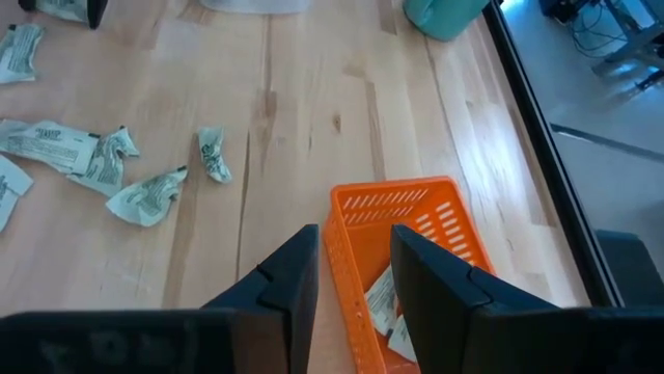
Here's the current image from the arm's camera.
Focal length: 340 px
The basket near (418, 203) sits 11.2 inches from the camera.
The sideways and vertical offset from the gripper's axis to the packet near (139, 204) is 5.4 inches to the left and 1.4 inches down.
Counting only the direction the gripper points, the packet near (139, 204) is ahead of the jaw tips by 4.4 inches.
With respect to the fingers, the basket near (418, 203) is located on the right.
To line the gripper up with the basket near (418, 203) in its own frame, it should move 2.5 inches to the right and 2.3 inches down.
